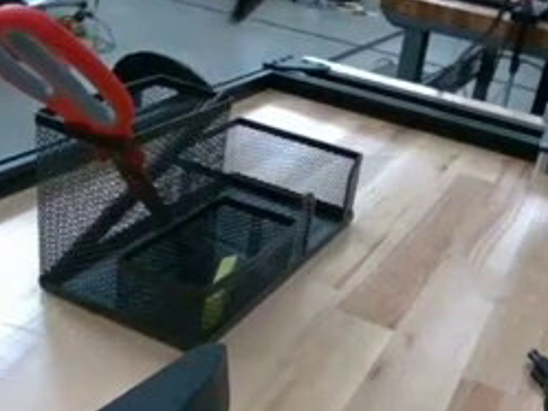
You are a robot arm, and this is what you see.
Operator: What's the camera's distance to the spot at pixel (249, 392) in cm? Number only.
Robot: 32.0
Operator: What's the depth to the red-handled scissors at (64, 78) in cm? Number only.
Robot: 31.4
Operator: I'd like to know the distance between the spot at pixel (313, 135) and the red-handled scissors at (64, 78). Answer in cm. Number only.
Robot: 36.4
